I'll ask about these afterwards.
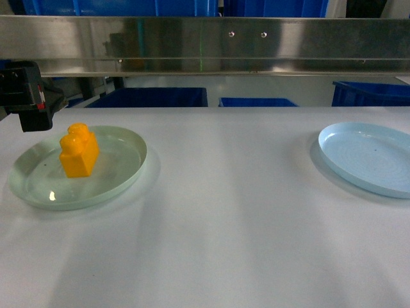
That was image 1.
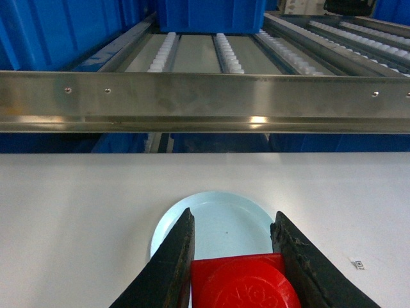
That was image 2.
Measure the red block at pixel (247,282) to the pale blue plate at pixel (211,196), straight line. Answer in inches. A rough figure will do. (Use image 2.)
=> 14 inches
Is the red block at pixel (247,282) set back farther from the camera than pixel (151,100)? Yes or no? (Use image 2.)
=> no
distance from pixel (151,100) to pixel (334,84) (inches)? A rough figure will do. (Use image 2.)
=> 11 inches
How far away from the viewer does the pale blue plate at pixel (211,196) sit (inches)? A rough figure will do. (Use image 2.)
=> 16 inches
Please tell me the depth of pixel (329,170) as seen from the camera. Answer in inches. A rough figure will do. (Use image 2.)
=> 20 inches
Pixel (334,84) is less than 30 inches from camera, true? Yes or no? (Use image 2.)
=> yes
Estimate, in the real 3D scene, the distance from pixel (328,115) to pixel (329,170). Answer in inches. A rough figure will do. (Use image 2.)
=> 5 inches
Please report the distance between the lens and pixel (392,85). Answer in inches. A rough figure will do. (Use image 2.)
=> 16 inches
